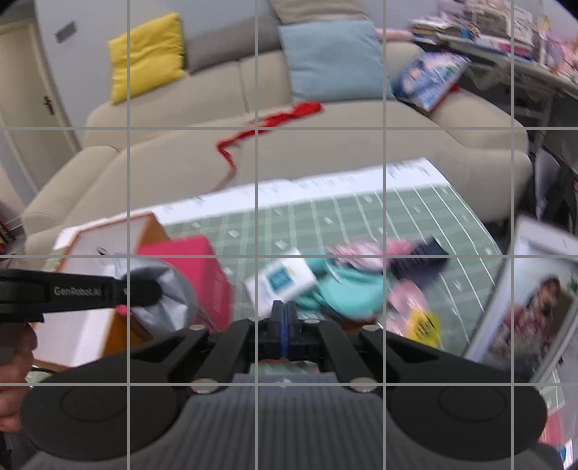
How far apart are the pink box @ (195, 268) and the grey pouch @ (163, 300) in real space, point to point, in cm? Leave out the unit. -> 11.2
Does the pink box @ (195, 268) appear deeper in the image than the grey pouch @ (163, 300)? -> yes
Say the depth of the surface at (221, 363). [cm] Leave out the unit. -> 7.1
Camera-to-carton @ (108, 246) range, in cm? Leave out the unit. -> 48.0
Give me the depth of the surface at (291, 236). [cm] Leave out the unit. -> 50.0
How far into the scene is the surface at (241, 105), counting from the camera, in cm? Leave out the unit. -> 112.4
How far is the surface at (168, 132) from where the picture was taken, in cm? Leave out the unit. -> 115.1
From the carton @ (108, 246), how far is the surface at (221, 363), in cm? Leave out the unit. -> 53.9
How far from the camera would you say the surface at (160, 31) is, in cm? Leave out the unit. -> 93.7
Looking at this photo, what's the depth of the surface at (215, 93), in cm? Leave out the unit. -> 108.9
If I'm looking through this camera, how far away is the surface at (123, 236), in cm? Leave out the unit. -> 46.6
